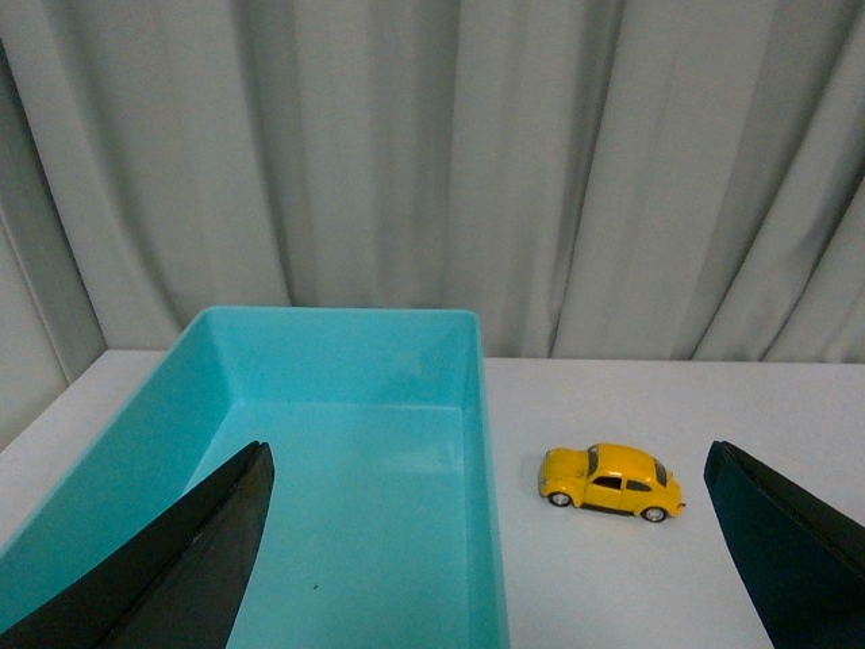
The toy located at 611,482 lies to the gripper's right.
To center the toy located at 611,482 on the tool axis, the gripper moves 12.3cm to the right and 22.3cm down.
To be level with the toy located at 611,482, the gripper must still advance 21.0cm.
